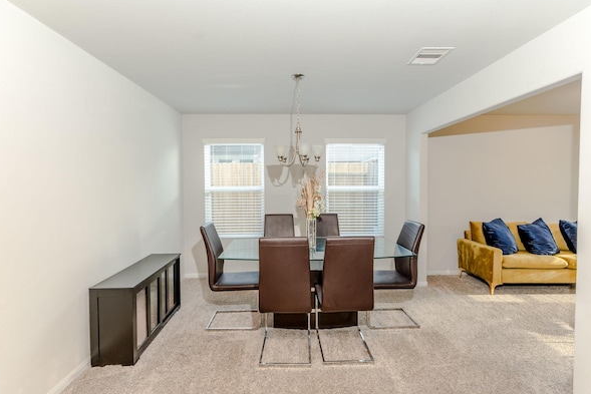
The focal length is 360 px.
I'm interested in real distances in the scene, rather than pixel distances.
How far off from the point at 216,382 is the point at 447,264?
428 centimetres

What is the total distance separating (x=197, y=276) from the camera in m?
5.60

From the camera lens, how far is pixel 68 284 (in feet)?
8.53

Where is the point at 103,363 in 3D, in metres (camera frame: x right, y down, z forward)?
(-1.50, 1.30, 2.86)

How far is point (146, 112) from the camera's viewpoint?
161 inches

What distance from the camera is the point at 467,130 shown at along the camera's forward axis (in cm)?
560

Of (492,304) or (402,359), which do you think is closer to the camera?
(402,359)

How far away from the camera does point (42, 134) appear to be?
7.64 ft

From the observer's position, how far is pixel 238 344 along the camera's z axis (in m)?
3.29

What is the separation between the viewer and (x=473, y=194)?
5680 mm

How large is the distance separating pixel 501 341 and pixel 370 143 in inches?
128

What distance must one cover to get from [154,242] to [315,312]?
2090mm

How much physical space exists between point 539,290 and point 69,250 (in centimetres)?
547

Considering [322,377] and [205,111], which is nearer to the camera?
[322,377]

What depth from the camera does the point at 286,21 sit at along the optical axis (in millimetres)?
2251

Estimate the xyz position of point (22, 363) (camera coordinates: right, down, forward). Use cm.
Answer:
(-162, 99, 217)

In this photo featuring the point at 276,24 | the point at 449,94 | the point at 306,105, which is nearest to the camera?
the point at 276,24

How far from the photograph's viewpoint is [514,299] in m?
4.54

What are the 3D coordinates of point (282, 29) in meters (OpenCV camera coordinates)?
(-0.09, -1.11, 2.37)

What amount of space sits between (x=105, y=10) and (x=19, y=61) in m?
0.59

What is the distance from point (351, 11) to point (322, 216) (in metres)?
2.91

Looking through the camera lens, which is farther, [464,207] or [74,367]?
[464,207]

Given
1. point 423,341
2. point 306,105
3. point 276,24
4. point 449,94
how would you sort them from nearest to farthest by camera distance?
point 276,24 < point 423,341 < point 449,94 < point 306,105
